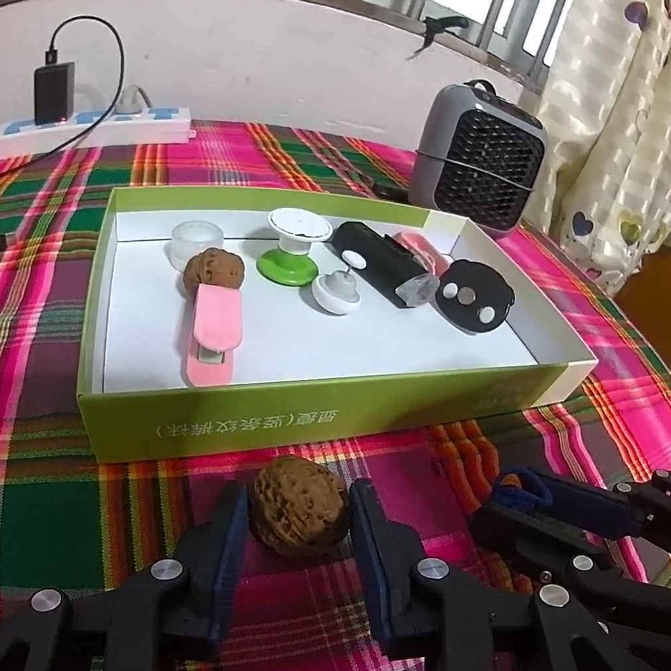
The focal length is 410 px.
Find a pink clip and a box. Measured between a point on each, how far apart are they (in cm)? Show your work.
Pink clip: pixel (218, 307), depth ≈ 15.2 cm
Box: pixel (134, 414), depth ≈ 10.7 cm
Difference in the image plane ≈ 4.1 cm
Depth difference = 15.2 − 10.7 = 4.5 cm
Total distance = √(difference in the image plane² + depth difference²) = √(4.1² + 4.5²) = 6.1 cm
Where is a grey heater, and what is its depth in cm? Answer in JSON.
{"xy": [482, 149], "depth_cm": 26.3}
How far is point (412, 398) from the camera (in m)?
0.141
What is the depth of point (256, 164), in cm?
33.4
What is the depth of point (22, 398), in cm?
13.2
